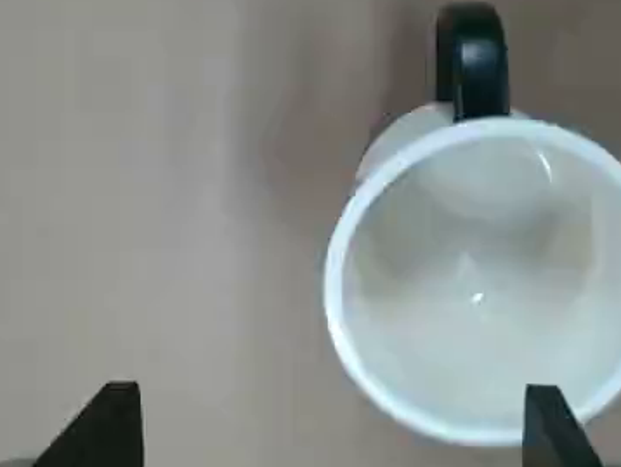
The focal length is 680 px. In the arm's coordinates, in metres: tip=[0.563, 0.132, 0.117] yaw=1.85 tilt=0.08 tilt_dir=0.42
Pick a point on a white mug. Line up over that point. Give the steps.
White mug: pixel (498, 254)
Where the gripper would land: (342, 346)
Gap right in the picture: about 0.055 m
Gap up in the picture: about 0.000 m
Picture right, in the arm's axes = (cos(yaw), sin(yaw)) = (cos(1.85), sin(1.85)) = (-0.276, 0.961)
Picture up, in the arm's axes = (-sin(yaw), cos(yaw)) = (-0.961, -0.276)
Move = gap right * picture right + gap up * picture up = 0.055 * (-0.276, 0.961) + 0.000 * (-0.961, -0.276) = (-0.015, 0.053) m
New position = tip + move = (0.563, 0.132) + (-0.015, 0.053) = (0.548, 0.185) m
Length of the move = sqrt((-0.015)^2 + 0.053^2) = 0.055 m
Lined up before the move (within 0.02 m)? 0.055 >= 0.02, so no
